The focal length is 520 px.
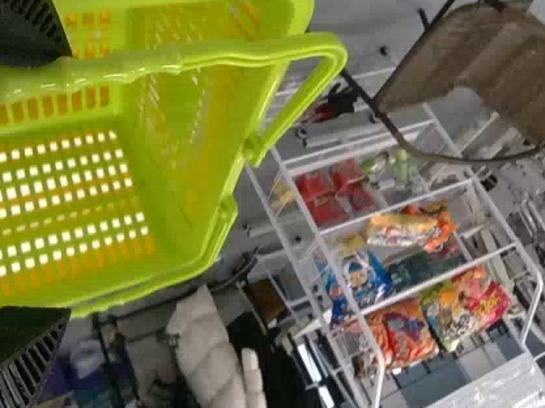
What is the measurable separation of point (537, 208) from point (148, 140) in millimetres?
3764

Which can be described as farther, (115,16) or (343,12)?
(343,12)

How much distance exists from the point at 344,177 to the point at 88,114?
1474 millimetres

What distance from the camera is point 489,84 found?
1.71 metres

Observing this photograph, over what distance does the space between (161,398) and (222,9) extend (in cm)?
312.5

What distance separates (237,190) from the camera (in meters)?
2.77

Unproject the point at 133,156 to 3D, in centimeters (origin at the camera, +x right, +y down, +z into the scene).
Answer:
(-14.4, -5.0, 52.6)

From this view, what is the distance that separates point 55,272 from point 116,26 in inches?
9.11

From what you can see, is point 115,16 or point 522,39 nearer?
point 115,16

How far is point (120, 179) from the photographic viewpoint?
0.52m

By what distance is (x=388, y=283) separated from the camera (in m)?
1.83

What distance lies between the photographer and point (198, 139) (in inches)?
15.56

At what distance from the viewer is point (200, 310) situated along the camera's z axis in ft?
11.44

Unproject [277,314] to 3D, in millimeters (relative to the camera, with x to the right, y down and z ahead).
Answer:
(37, 867, 4080)

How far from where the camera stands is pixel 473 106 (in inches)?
126.46

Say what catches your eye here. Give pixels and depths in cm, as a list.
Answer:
- slim green handle (225, 52): 22.7 cm

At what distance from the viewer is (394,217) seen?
178.9cm

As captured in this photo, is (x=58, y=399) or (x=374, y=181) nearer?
(x=374, y=181)
